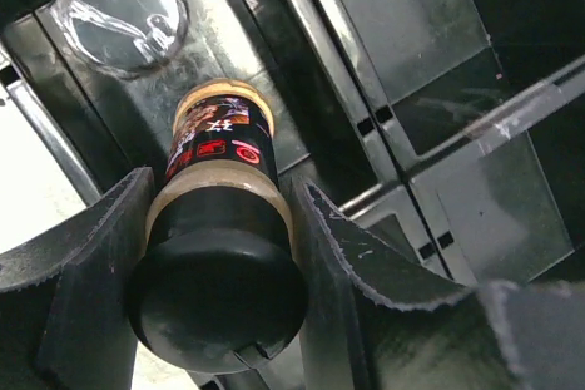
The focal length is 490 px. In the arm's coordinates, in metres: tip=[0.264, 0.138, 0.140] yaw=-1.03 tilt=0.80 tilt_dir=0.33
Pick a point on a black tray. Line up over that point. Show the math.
Black tray: pixel (462, 16)
Where the gripper would land: (225, 184)
Error right in the picture ≈ 0.161 m
Error up in the picture ≈ 0.069 m
Picture right, in the arm's axes = (cos(yaw), sin(yaw)) = (cos(-1.03), sin(-1.03)) = (0.515, -0.857)
Picture up, in the arm's axes = (-sin(yaw), cos(yaw)) = (0.857, 0.515)
Move = error right * picture right + error up * picture up = 0.161 * (0.515, -0.857) + 0.069 * (0.857, 0.515) = (0.142, -0.102) m
New position = tip + move = (0.264, 0.138) + (0.142, -0.102) = (0.406, 0.036) m
Distance to move = sqrt(0.142^2 + (-0.102)^2) = 0.175 m
Lined up before moving (within 0.02 m)? 0.175 >= 0.02, so no
